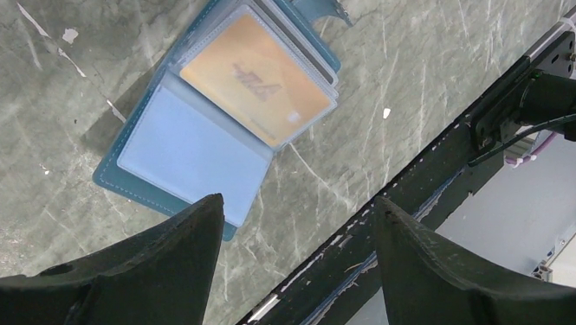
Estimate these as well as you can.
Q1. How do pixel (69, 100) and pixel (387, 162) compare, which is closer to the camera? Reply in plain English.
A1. I'd say pixel (69, 100).

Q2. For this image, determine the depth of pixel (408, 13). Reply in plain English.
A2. 305mm from the camera.

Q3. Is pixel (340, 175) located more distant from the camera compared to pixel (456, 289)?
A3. yep

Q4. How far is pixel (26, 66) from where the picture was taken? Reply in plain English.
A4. Estimated at 193mm.

